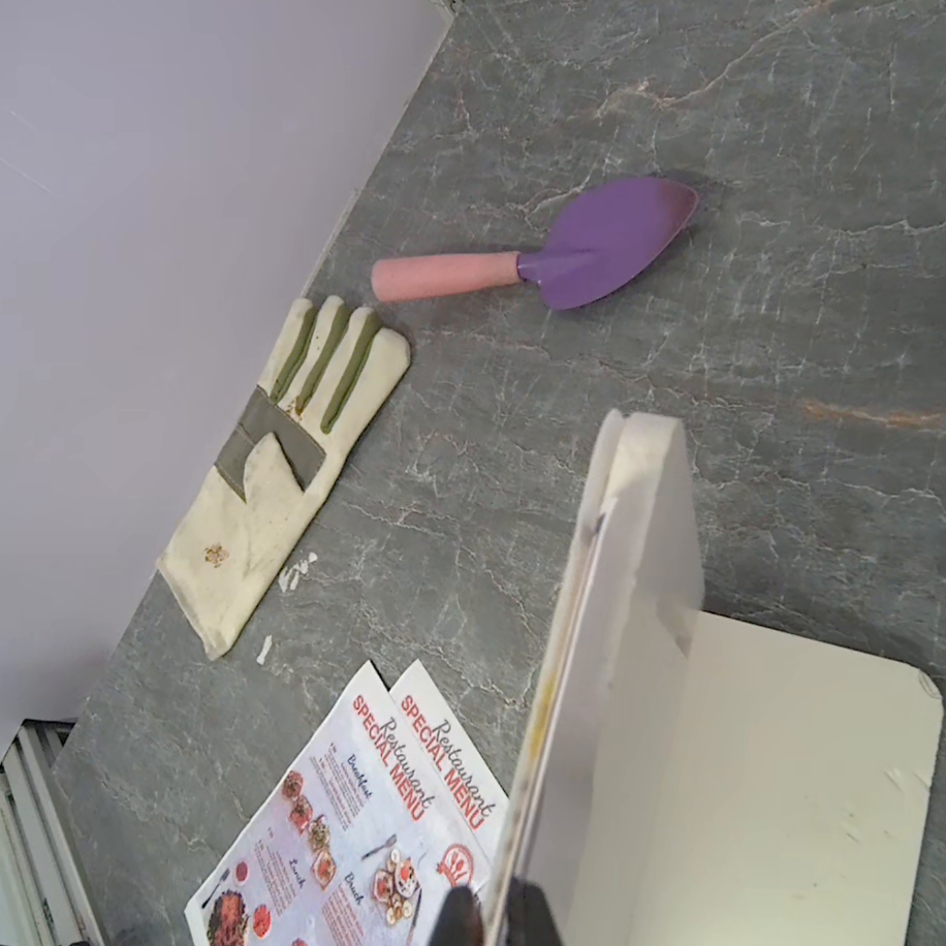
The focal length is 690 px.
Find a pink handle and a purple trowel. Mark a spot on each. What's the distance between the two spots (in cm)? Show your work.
Pink handle: at (463, 272), depth ~ 43.2 cm
Purple trowel: at (615, 228), depth ~ 38.7 cm
Offset across the image ~ 8.6 cm
Depth offset = 43.2 - 38.7 = 4.5 cm
Total distance = sqrt(offset across the image**2 + depth offset**2) = sqrt(8.6**2 + 4.5**2) = 9.7 cm
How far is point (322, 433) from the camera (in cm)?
48.7
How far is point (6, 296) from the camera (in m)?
0.48
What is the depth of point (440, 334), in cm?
45.7
